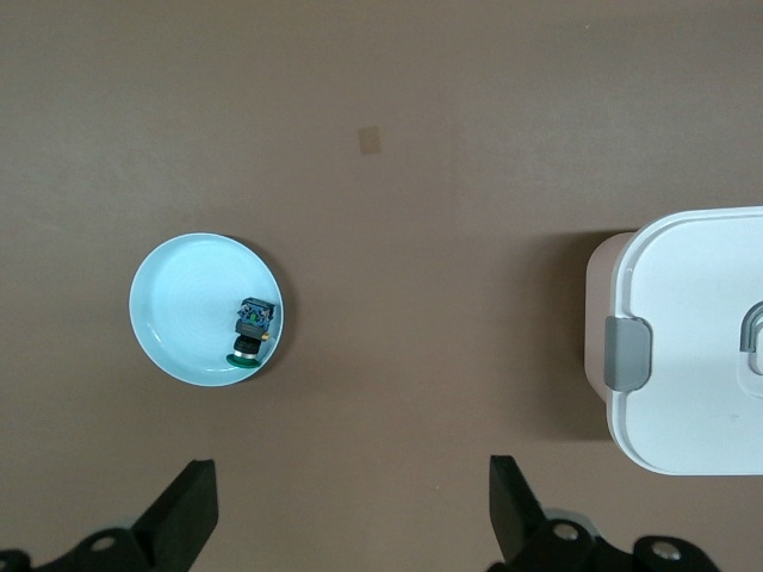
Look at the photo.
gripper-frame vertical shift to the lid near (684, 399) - Down: 0.05 metres.
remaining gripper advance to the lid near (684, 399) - 0.23 metres.
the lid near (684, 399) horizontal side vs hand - Right.
